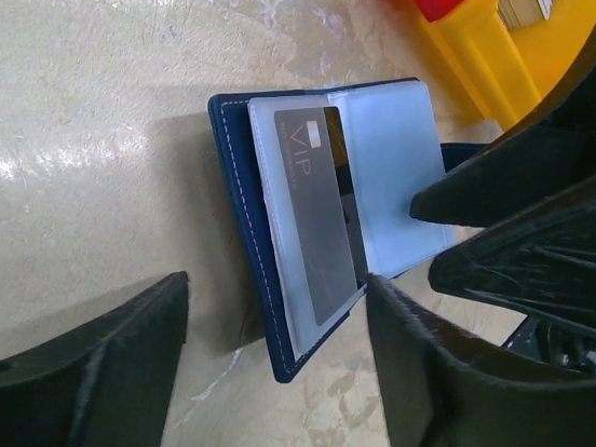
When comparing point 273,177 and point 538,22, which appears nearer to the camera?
point 273,177

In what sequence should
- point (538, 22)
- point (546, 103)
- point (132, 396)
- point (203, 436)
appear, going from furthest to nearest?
point (538, 22) → point (546, 103) → point (203, 436) → point (132, 396)

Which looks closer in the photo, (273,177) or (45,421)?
(45,421)

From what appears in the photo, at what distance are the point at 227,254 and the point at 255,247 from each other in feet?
0.098

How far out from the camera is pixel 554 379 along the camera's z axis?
63 mm

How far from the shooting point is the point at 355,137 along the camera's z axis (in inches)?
7.89

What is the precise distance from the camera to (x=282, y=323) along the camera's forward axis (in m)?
0.150

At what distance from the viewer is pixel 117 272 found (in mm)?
140

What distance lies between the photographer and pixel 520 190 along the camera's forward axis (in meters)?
0.197

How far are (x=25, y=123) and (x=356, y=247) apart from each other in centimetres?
13.9

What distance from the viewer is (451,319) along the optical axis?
27.5cm

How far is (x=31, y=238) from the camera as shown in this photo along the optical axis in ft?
0.409

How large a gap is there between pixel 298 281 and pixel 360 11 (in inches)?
5.87

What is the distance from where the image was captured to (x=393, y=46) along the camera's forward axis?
23.6 cm

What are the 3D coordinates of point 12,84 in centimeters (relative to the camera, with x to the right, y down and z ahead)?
(-8.3, -4.1, 12.1)

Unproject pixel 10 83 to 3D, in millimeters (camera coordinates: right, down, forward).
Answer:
(-84, -41, 120)

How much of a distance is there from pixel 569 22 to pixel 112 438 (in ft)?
1.192

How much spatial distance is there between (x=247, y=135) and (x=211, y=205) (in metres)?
0.036

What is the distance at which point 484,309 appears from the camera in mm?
304

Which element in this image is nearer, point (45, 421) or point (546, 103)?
point (45, 421)

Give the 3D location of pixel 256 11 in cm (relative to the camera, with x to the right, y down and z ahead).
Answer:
(-1.8, -9.0, 17.5)

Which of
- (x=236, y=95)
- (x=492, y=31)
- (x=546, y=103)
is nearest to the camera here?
(x=236, y=95)

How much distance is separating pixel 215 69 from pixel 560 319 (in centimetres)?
15.5
